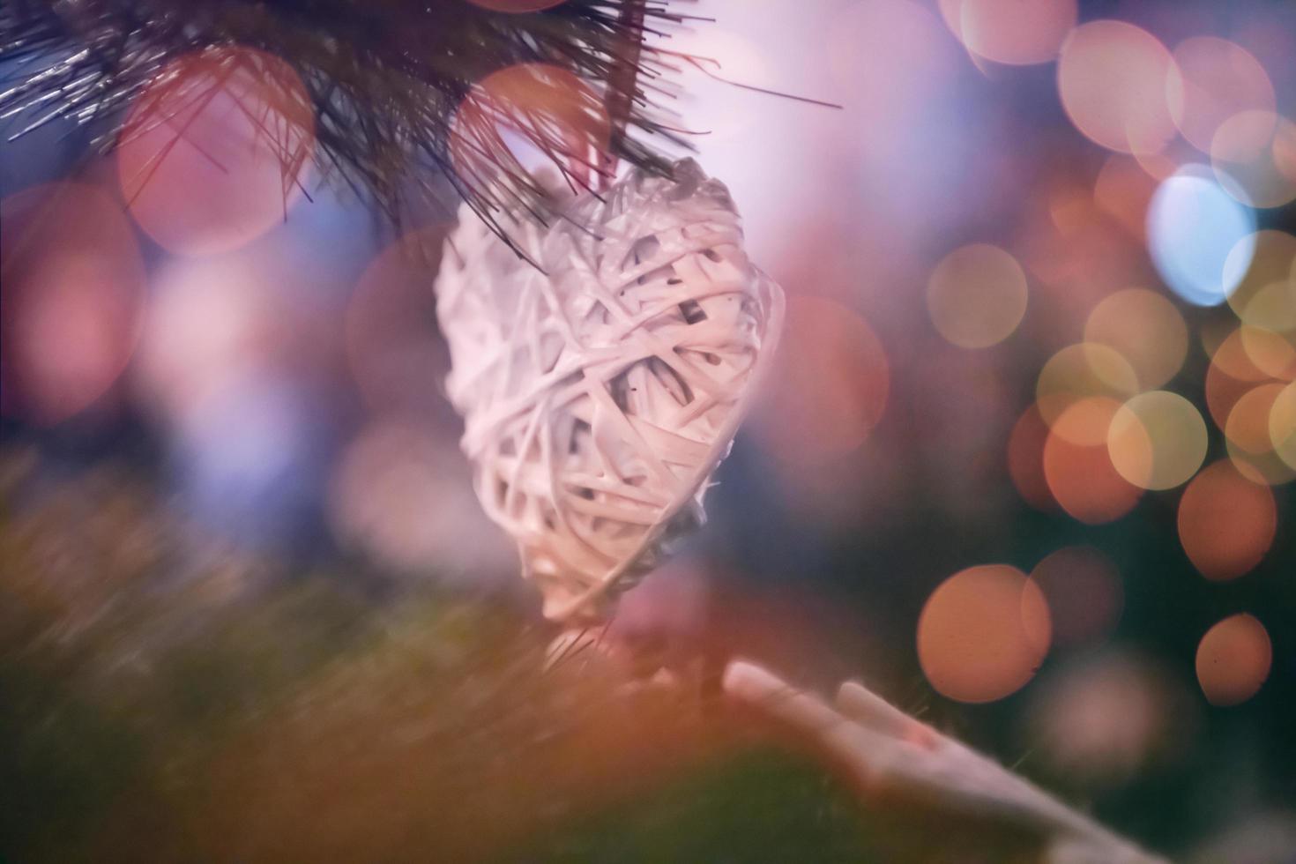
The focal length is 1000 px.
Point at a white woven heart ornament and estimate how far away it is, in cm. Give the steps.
Position in the image: (604, 373)
Endpoints: (550, 614), (647, 179)
Apparent size = √((647 − 550)² + (614 − 179)²) = 446 px
Actual size ≈ 9.3 cm
Depth = focal length × actual size / apparent size = 1000 × 9.3 / 446 = 20.9 cm
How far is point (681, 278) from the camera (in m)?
0.204
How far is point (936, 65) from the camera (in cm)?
29.3
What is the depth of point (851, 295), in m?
0.294
